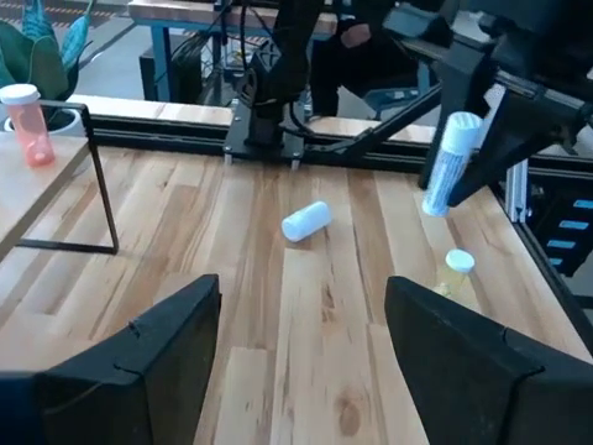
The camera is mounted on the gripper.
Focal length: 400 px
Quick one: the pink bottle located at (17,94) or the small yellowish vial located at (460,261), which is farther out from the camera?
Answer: the small yellowish vial
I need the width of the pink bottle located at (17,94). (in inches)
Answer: 0.9 in
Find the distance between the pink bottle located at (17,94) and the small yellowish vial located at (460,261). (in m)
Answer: 0.426 m
